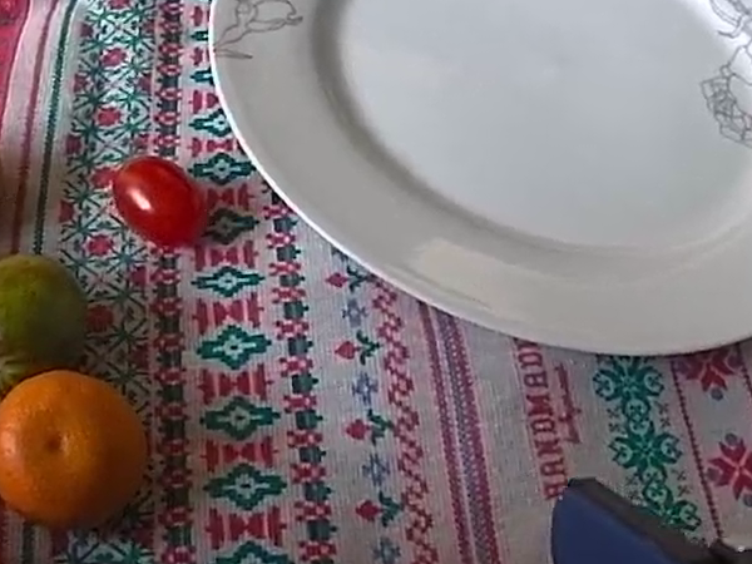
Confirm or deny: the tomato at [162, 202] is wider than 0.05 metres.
No.
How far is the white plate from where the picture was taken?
0.262 metres.
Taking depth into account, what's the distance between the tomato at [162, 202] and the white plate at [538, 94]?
0.116 metres.
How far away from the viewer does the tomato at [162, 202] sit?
0.229 metres.
